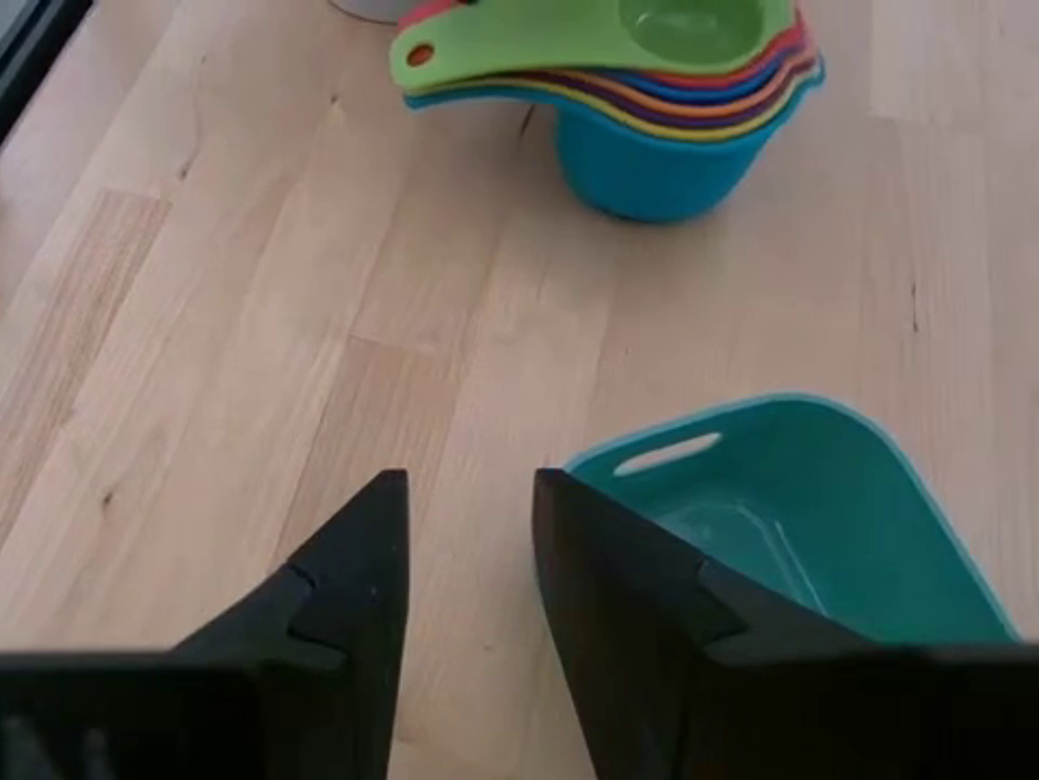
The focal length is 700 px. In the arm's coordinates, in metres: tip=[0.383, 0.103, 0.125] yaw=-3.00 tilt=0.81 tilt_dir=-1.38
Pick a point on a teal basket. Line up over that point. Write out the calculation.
Teal basket: pixel (773, 477)
Spot straight below the gripper: (471, 623)
Offset right in the image ~ 0.097 m
Offset up in the image ~ 0.041 m
Image right, in the arm's axes = (cos(yaw), sin(yaw)) = (cos(-3.00), sin(-3.00)) = (-0.990, -0.141)
Image up, in the arm's axes = (-sin(yaw), cos(yaw)) = (0.141, -0.990)
Move = offset right * image right + offset up * image up = 0.097 * (-0.990, -0.141) + 0.041 * (0.141, -0.990) = (-0.090, -0.054) m
Target = tip + move = (0.383, 0.103) + (-0.090, -0.054) = (0.293, 0.049) m
Distance to move = sqrt((-0.090)**2 + (-0.054)**2) = 0.105 m
Lined up before the move (within 0.02 m)? 0.105 >= 0.02, so no
